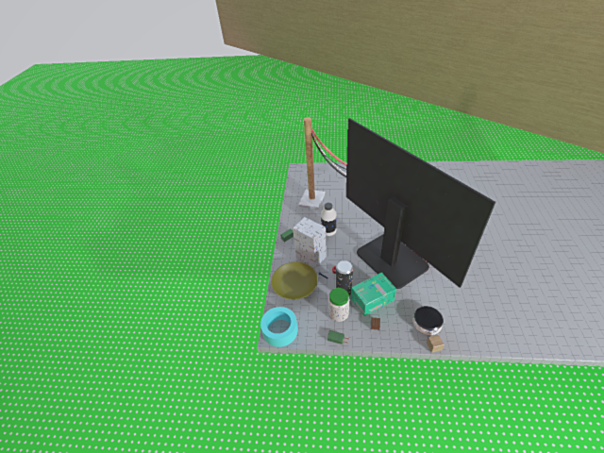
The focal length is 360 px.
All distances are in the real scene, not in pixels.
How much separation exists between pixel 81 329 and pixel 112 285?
1.007 ft

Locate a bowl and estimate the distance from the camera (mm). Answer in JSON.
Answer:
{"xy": [294, 280], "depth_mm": 1251}

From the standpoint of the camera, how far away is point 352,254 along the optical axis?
132.6cm

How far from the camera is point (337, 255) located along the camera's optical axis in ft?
4.355

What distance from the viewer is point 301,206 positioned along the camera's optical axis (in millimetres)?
1530

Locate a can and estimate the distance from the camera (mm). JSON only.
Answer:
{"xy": [427, 320], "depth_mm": 1075}

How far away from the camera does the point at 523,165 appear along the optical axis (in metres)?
1.642

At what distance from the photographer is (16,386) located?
5.879 feet

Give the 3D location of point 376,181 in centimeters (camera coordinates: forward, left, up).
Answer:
(116.3, -24.0, 14.5)

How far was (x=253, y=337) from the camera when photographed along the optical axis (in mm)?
1901

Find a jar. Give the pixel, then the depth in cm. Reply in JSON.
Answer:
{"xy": [339, 304], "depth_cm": 106.2}

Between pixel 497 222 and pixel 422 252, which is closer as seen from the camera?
pixel 422 252

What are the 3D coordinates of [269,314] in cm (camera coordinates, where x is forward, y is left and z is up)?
(110.9, 10.1, -27.2)

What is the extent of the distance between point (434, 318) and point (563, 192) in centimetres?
91.2

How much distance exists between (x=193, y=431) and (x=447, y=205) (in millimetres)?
1447

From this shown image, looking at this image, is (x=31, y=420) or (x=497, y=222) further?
(x=31, y=420)

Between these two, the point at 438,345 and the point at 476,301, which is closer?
the point at 438,345

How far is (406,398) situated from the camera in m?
1.632

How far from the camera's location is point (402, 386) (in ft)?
5.486

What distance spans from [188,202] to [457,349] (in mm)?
2230
